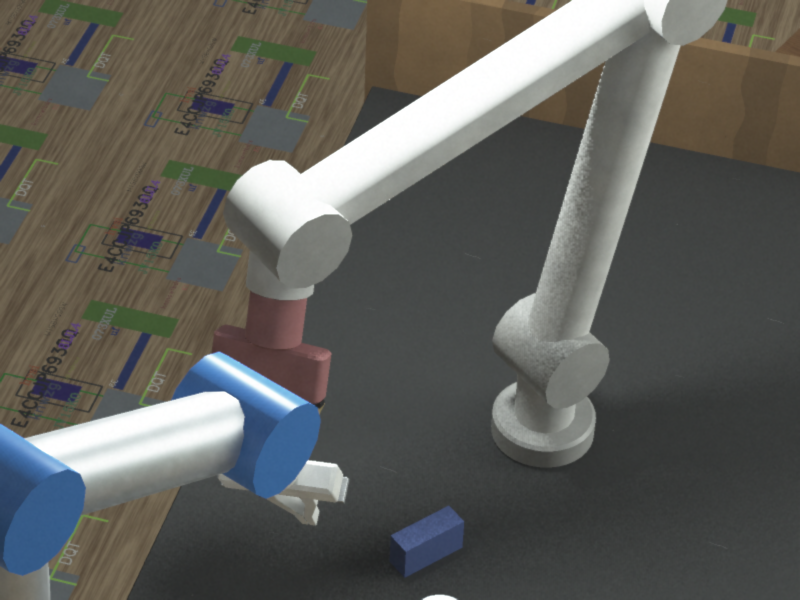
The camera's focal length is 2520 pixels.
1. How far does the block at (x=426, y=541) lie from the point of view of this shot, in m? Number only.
2.79
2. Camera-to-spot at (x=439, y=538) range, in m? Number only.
2.81
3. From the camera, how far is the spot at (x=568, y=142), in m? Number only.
3.38
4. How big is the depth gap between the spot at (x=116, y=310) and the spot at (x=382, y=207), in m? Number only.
0.93
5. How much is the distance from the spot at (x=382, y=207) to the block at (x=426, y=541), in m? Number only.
0.62
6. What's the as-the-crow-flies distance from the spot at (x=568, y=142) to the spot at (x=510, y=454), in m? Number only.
0.60
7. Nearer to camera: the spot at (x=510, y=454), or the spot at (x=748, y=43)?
spot at (x=510, y=454)
